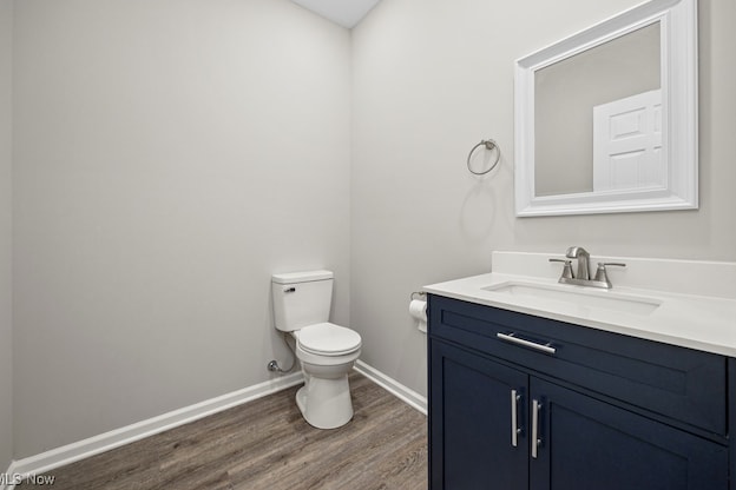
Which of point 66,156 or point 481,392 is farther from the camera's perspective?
point 66,156

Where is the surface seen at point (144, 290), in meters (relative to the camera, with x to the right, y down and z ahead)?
(-1.18, 0.24, 1.68)

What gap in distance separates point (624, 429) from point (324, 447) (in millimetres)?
1301

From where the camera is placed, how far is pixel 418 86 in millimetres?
1892

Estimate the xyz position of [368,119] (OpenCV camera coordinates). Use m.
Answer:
(0.01, -0.90, 2.27)

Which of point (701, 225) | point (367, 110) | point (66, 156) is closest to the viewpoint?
point (701, 225)

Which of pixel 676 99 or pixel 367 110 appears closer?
pixel 676 99

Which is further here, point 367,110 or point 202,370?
point 367,110

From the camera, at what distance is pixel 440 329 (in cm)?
122

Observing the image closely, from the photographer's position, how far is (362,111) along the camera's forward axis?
2322 millimetres

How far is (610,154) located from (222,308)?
2064 mm

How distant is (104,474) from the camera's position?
1.44 m

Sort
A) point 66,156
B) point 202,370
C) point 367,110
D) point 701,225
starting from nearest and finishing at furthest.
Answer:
point 701,225 → point 66,156 → point 202,370 → point 367,110

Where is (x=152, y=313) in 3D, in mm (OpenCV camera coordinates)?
(-1152, 369, 1704)

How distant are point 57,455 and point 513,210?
7.84ft

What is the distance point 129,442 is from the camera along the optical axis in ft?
5.36

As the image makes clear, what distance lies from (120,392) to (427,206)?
1.90 metres

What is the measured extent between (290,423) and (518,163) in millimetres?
1797

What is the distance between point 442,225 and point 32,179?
76.2 inches

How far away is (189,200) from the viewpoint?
5.85ft

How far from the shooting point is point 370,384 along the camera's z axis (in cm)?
221

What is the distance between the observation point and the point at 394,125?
206 cm

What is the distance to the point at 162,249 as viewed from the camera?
1.71 m
